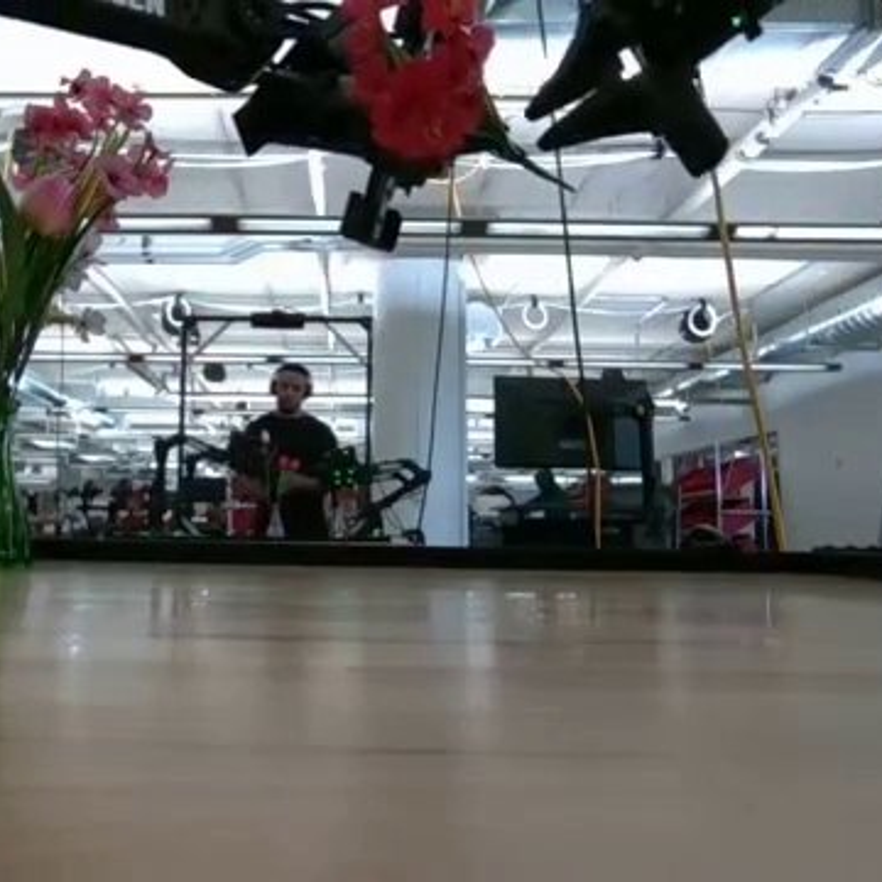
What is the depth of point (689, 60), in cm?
50.1
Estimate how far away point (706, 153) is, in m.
0.484
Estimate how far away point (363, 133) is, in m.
0.573
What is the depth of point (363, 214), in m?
0.568
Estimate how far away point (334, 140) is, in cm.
59.8
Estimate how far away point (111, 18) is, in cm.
56.1
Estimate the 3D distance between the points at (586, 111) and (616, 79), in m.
0.030
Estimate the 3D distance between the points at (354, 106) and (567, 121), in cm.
14.8
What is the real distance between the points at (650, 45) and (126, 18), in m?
0.355
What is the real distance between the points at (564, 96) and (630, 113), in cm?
5.6
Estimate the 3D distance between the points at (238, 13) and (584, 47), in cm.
24.5
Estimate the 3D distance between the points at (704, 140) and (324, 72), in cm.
26.9
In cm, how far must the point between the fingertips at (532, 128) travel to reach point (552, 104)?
2.2
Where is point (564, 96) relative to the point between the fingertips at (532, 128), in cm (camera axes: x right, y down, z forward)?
2.2, -2.2, -0.2
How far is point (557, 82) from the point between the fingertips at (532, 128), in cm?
3.3
